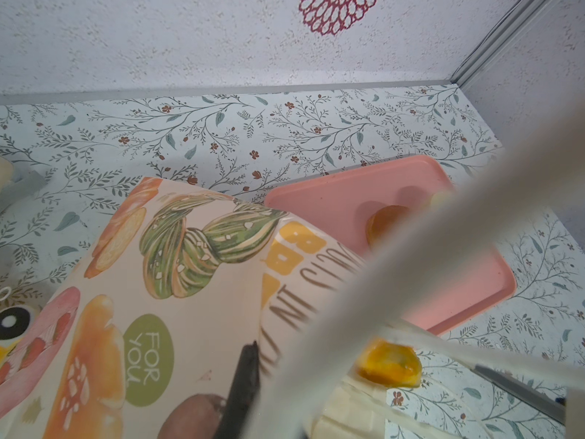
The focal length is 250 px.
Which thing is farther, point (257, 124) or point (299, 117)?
point (299, 117)

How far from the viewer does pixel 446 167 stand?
1.847 feet

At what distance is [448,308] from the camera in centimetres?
41.9

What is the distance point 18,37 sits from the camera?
0.300 meters

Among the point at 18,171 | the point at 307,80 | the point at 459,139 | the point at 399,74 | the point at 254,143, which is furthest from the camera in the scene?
the point at 399,74

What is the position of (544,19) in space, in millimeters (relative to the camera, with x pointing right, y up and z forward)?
(532, 399, 608)

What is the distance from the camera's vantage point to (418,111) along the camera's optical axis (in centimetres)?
61.7

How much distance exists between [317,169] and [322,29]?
262 millimetres

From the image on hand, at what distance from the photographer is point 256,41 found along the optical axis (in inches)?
17.82

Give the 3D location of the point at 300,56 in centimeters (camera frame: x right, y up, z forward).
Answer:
(1.3, 31.8, 51.6)

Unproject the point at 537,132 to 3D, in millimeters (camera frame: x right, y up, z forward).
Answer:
(537, 182, 630)

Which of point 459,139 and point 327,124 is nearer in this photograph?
point 327,124

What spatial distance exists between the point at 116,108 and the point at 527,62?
2.906 feet

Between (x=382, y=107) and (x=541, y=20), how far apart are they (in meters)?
0.370

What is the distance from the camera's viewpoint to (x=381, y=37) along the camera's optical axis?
556mm

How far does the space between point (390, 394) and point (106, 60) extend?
0.636 meters

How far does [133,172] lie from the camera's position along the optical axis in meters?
0.346

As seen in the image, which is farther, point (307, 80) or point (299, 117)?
point (307, 80)

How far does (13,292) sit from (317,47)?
61.6 centimetres

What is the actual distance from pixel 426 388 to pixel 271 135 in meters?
0.429

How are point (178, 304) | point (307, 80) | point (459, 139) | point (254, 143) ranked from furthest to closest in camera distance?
point (459, 139), point (307, 80), point (254, 143), point (178, 304)

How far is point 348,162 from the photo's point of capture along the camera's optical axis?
487 mm

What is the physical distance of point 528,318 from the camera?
1.516ft
